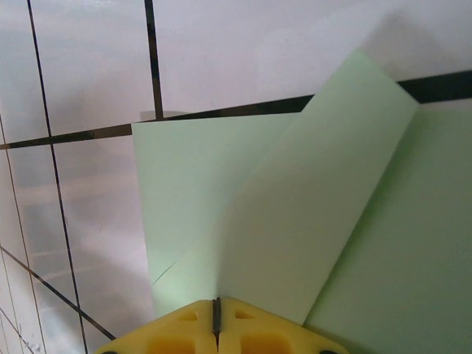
distance from camera to the paper located at (268, 252):
78mm
the paper located at (268, 252) width, estimated:
27mm
